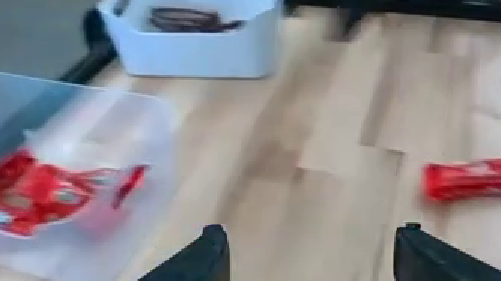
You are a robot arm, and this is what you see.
Prompt: would 120 millimetres of forward travel leave the gripper short of the red candy bar at (491, 178)
Reply YES or NO.
Response: YES

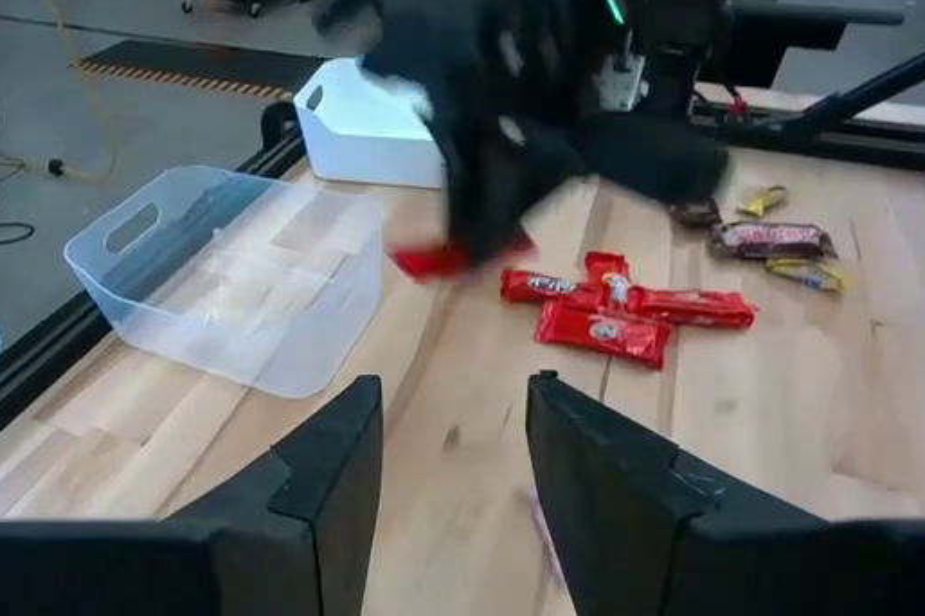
Prompt: would 200 millimetres of forward travel leave the gripper short of the red candy at (623, 335)
Reply YES or NO.
Response: YES

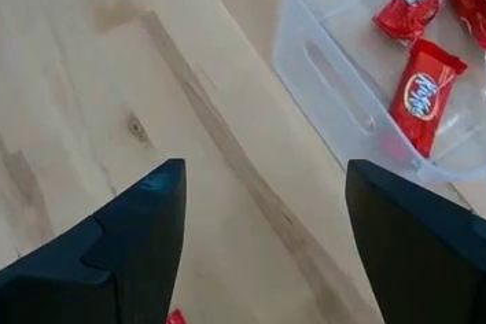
Prompt: would 70 millimetres of forward travel leave the gripper short of the shiny red candy bar at (434, 67)
Reply YES or NO.
Response: YES

